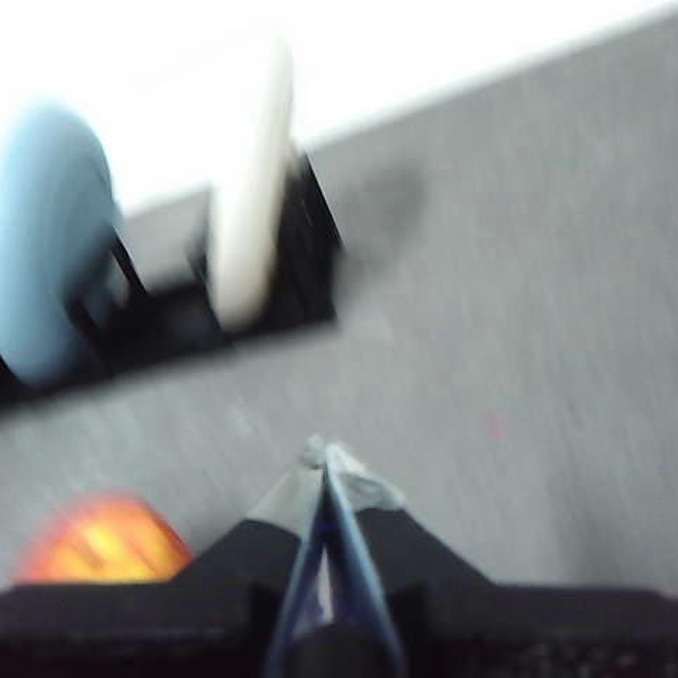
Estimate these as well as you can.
How far left or right of the fingertips is the apple at <102, 541>?
A: 0.09 m right B: 0.09 m left
-> B: 0.09 m left
Estimate how far from the lens the apple at <102, 541> is.
A: 0.55 m B: 0.13 m C: 0.26 m D: 1.17 m
-> C: 0.26 m
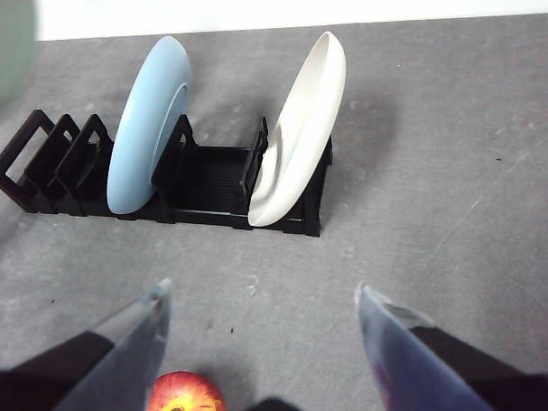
How far left or right of the fingertips is the blue plate at <149, 119>?
A: 0.10 m right B: 0.10 m left
-> B: 0.10 m left
Estimate how far from the lens the apple at <183, 403> is.
A: 0.19 m B: 0.31 m C: 0.52 m
-> B: 0.31 m
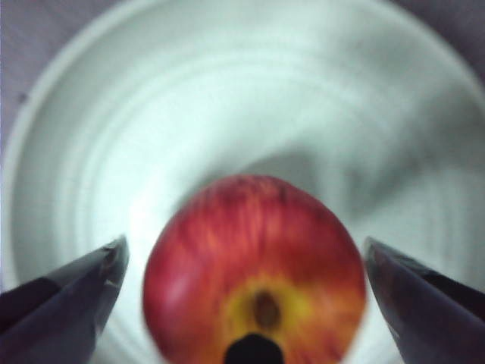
Estimate how far from the lens the apple at <254, 268> is.
A: 0.08 m B: 0.02 m C: 0.05 m D: 0.04 m
-> A: 0.08 m
